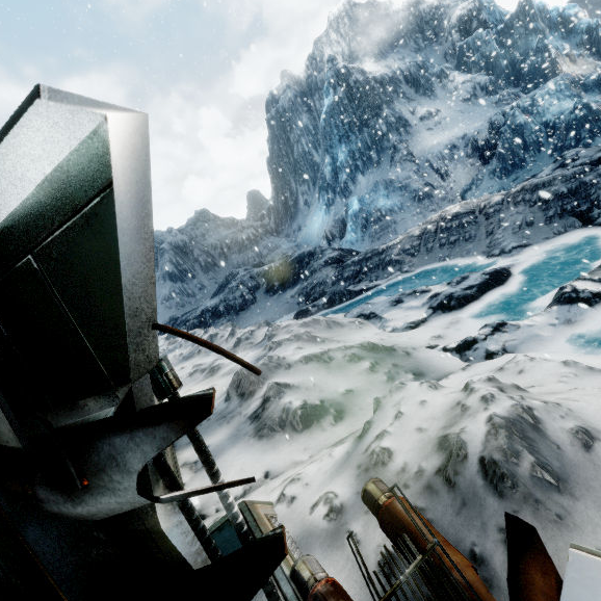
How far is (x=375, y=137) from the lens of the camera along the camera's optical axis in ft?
112

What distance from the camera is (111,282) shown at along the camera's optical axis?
36.5 inches

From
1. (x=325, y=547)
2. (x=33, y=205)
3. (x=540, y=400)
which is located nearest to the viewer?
(x=33, y=205)

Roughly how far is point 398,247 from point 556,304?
9.95m

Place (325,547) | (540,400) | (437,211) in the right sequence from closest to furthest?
(325,547)
(540,400)
(437,211)

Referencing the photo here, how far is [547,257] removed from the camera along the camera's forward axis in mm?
9398

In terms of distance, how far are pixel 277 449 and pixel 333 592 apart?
269 cm

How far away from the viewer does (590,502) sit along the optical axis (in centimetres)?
236

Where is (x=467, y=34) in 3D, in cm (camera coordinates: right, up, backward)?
(1889, 3014, -3761)

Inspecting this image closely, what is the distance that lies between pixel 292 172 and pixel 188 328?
109ft

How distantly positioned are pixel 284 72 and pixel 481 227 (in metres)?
48.0

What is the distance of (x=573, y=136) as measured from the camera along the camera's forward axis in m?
19.6

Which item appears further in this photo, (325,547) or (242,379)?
(242,379)

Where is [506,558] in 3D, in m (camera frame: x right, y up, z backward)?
(1.34, -1.68, -2.22)

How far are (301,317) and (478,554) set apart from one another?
1305cm

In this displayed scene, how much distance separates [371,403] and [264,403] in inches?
72.0

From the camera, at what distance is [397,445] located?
339 cm

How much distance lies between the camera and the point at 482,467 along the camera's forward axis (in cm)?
270

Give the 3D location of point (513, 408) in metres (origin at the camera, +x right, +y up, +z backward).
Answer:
(1.86, -0.94, -2.97)

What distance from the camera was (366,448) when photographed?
3639 mm

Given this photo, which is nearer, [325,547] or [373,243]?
[325,547]

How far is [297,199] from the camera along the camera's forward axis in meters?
47.1

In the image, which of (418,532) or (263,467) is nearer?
(418,532)
